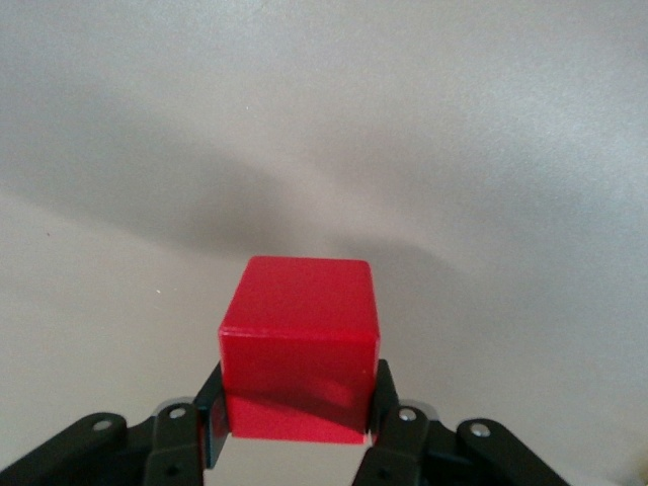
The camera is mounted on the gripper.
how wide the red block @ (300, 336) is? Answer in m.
0.049
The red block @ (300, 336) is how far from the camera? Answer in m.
0.119
